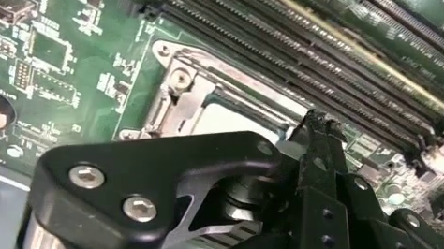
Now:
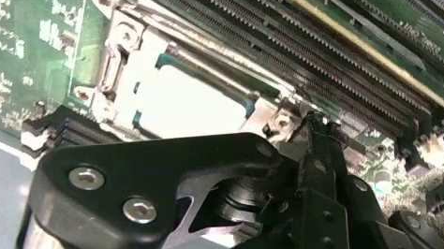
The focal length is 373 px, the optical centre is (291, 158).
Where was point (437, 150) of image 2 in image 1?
[441, 156]
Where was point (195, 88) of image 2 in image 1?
[235, 121]
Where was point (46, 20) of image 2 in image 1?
[105, 73]
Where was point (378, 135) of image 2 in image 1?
[388, 152]
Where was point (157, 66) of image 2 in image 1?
[203, 105]
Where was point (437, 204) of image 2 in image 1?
[442, 210]
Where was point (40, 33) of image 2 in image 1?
[98, 84]
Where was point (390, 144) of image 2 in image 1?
[398, 160]
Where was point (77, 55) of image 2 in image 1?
[128, 101]
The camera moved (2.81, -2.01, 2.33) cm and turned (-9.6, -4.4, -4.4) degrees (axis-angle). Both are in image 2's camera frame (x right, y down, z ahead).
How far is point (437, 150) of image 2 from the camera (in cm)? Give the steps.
Match in image 1: (441, 156)
Lens distortion: small
Corrected for the turn = (441, 156) rotated by (9.6, 4.4, 4.4) degrees = (480, 105)
Parallax in y = 105 - 150 = -45 px
Pixels from centre = 105 - 158 = -53 px
Depth = (focal length * move down - pixels from centre * move ahead) / parallax = (373 * (-2.01) - (-53) * 2.33) / (-45) = (-749.73 - (-123.49)) / (-45) = -626.24 / (-45) = 13.9 cm
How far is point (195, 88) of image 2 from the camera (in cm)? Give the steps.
Match in image 1: (235, 121)
Lens distortion: small
Corrected for the turn = (235, 121) rotated by (9.6, 4.4, 4.4) degrees = (268, 54)
Parallax in x = 268 - 195 = 73 px
Pixels from centre = 268 - 291 = -23 px
Depth = (focal length * move right - pixels from centre * move ahead) / parallax = (373 * 2.81 - (-23) * 2.33) / 73 = (1048.13 - (-53.59)) / 73 = 1101.72 / 73 = 15.1 cm
